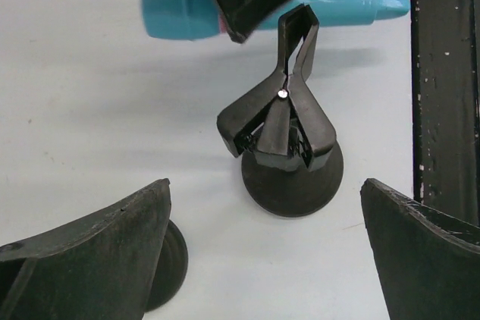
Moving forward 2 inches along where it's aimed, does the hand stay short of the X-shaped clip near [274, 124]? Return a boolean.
false
